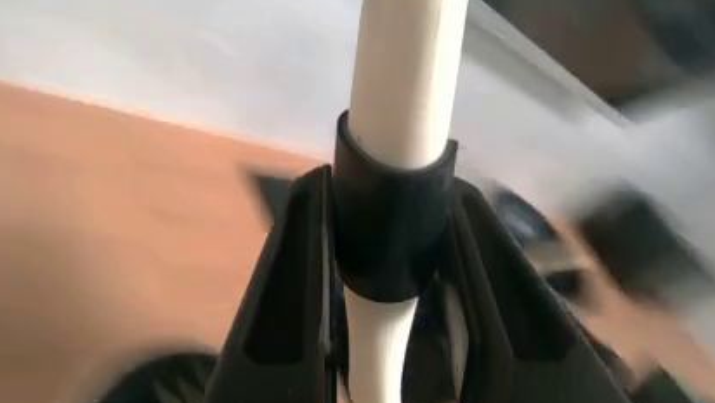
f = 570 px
Input: How far does pixel (87, 28) lie from the point of view of this shot, in cm? Leave out the unit.
Output: 62.3
Input: the camera and pixel (11, 51) more than 24 centimetres apart? (Y/N)
Output: Y
Input: I'd like the distance from the camera to pixel (297, 150). [cm] Leave out the unit.
Output: 100.5
Input: What's the as-the-crow-flies distance from pixel (261, 51) to pixel (297, 150), in cm? Leave out the unit.
Output: 25.7
